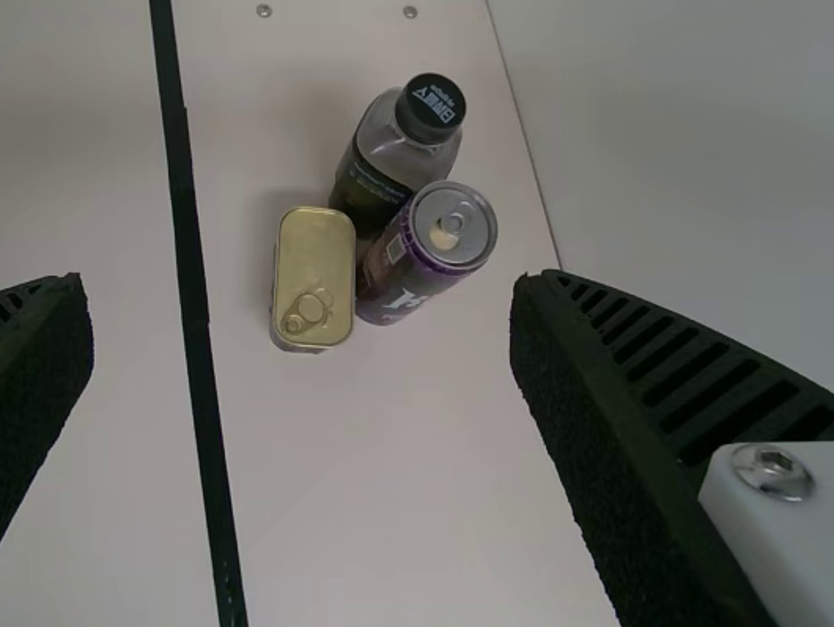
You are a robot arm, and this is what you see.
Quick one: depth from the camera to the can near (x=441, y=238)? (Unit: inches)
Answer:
roughly 13.8 in
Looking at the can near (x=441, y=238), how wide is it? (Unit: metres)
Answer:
roughly 0.051 m
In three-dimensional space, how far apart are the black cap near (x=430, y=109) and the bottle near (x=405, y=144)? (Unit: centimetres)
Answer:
roughly 2.9 cm
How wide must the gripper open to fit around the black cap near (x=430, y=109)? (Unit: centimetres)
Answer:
roughly 3.8 cm
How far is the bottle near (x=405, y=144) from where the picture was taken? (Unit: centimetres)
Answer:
roughly 37.9 cm
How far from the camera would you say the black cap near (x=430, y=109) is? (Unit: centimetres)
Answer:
roughly 35.9 cm
